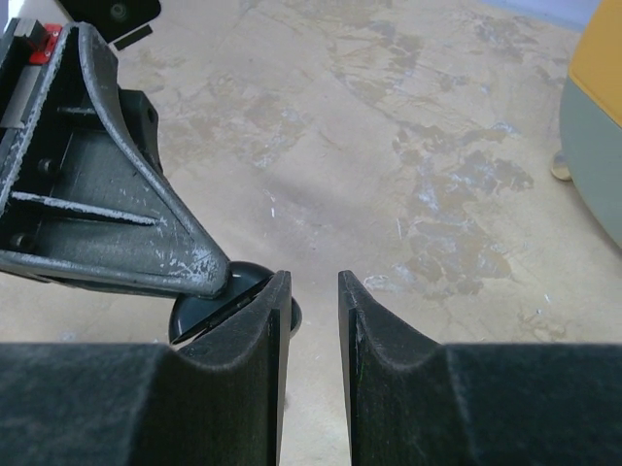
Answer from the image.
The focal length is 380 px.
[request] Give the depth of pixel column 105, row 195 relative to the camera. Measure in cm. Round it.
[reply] 14cm
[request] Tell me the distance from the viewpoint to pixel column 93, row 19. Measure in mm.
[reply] 183mm
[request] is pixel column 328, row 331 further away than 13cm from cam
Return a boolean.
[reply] True
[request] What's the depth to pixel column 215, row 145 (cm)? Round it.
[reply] 39cm
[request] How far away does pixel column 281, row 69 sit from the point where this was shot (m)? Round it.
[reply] 0.42m
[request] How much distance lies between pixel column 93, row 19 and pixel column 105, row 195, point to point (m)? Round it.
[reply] 0.10m
